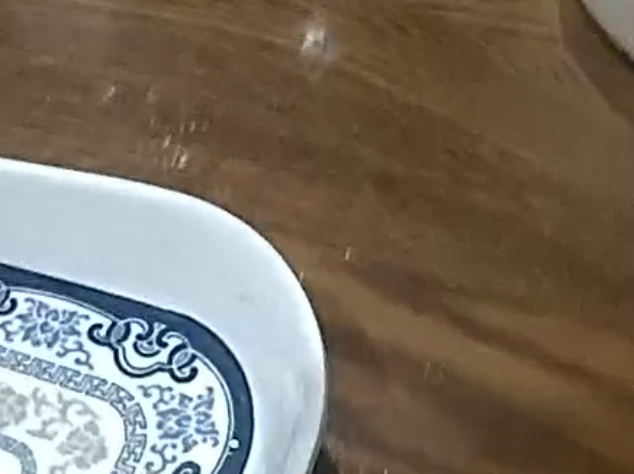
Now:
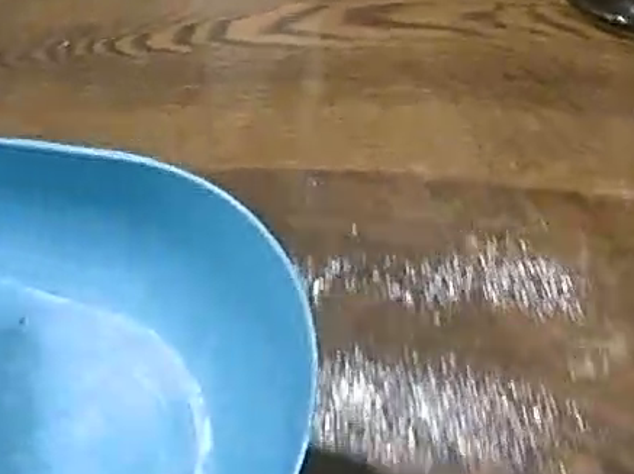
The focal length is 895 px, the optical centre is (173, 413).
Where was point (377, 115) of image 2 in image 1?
out of view
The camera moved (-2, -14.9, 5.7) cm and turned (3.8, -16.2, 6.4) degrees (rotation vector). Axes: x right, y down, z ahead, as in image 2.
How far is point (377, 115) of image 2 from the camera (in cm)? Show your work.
In image 1: out of view, so can't triangulate
Depth by eye ~ 25.2 cm
